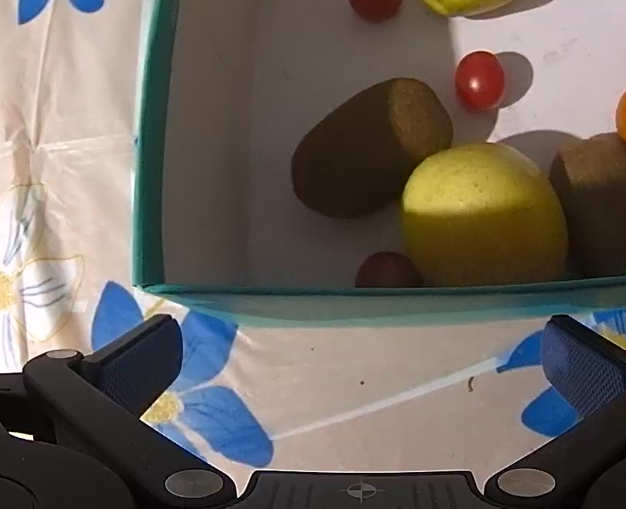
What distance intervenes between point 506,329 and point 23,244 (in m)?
0.237

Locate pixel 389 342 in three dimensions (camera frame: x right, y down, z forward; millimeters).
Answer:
(32, 38, 235)

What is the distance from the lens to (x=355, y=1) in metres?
0.254

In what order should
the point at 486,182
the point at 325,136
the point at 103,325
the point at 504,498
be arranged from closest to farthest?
the point at 504,498, the point at 486,182, the point at 325,136, the point at 103,325

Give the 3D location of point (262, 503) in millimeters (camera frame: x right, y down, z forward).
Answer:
(-6, 29, 62)

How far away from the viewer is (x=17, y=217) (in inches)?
10.62

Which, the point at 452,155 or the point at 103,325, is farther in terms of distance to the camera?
the point at 103,325

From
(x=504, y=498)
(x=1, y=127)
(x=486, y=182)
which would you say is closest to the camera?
(x=504, y=498)

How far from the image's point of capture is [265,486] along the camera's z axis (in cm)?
6.5

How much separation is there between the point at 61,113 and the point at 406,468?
249 mm

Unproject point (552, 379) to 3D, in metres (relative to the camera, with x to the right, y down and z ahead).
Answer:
(0.057, 0.032, 0.127)

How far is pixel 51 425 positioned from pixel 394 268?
15.2cm

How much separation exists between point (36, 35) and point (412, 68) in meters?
0.227

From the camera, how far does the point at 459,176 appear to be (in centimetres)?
19.5

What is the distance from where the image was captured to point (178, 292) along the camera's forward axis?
0.139m

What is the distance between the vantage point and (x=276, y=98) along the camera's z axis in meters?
0.264

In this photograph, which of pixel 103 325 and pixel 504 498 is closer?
pixel 504 498

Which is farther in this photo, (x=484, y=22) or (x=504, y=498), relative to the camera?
(x=484, y=22)

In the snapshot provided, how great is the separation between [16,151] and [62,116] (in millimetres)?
33

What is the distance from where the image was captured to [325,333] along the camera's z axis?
23.9 centimetres

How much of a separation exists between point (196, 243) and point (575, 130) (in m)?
0.181

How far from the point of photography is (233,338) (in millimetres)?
245

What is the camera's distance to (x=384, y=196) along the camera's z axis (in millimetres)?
224
